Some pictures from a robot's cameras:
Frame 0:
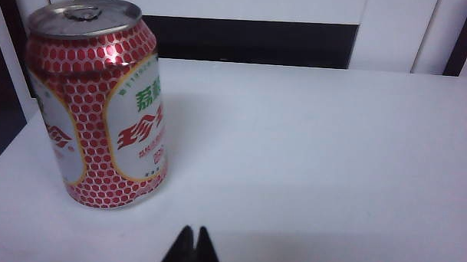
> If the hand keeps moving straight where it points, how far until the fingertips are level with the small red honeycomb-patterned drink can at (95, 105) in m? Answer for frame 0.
0.078
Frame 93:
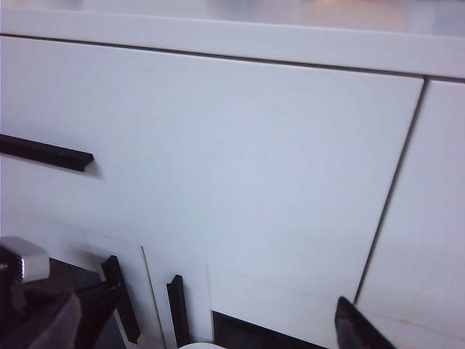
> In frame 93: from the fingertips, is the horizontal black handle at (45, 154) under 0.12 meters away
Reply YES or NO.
NO
